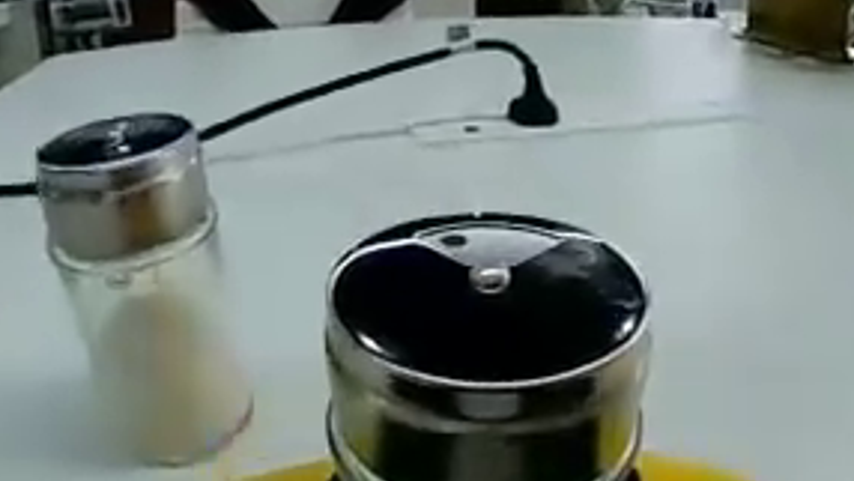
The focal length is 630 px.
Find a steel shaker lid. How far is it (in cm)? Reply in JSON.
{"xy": [458, 297], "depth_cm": 8.0}
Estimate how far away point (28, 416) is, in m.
0.152
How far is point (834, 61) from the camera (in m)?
0.797
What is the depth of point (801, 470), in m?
0.148
